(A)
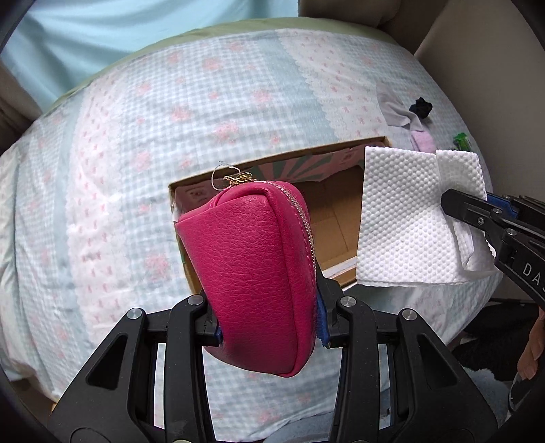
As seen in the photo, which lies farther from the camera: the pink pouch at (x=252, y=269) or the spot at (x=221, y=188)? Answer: spot at (x=221, y=188)
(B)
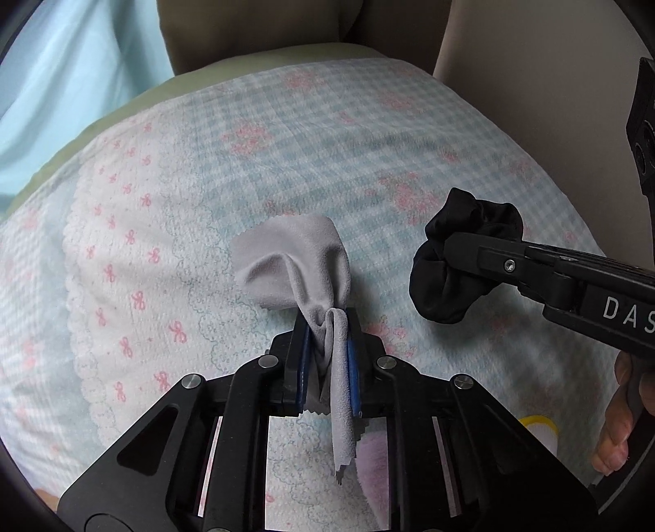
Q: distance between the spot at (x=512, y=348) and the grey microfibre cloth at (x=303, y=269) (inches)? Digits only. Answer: 6.1
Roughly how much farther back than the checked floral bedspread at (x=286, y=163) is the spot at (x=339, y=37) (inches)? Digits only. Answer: 7.0
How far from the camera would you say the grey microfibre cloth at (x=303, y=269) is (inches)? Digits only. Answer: 3.9
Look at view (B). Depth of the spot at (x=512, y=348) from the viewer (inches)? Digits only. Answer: 5.2
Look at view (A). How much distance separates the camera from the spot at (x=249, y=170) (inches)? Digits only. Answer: 10.1
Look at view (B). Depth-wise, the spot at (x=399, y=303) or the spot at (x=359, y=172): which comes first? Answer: spot at (x=399, y=303)
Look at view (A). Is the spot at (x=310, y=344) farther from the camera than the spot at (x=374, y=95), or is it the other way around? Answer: spot at (x=374, y=95)
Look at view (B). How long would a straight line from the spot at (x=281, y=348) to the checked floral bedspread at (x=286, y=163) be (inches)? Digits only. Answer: 5.8
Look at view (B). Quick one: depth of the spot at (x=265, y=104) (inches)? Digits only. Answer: 8.9
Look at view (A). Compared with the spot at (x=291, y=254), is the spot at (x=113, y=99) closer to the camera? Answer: No.
